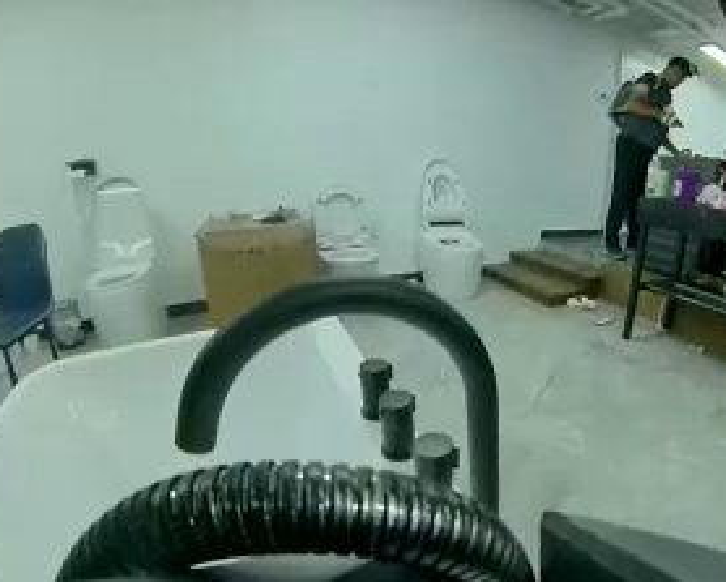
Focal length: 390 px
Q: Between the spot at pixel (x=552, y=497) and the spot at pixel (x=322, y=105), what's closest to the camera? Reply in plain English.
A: Of the spot at pixel (x=552, y=497) and the spot at pixel (x=322, y=105), the shallower in depth is the spot at pixel (x=552, y=497).
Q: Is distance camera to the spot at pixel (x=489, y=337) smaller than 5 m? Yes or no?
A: Yes.
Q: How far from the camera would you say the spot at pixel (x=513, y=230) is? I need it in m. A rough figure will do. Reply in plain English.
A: Seen from the camera, the spot at pixel (x=513, y=230) lies at a depth of 3.4 m.
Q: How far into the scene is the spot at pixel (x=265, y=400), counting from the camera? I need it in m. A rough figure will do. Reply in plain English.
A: Along the camera's viewing axis, the spot at pixel (x=265, y=400) is 0.9 m out.
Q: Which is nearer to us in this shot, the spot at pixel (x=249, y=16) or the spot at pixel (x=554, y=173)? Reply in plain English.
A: Measured from the camera, the closer of the spot at pixel (x=249, y=16) and the spot at pixel (x=554, y=173) is the spot at pixel (x=249, y=16).
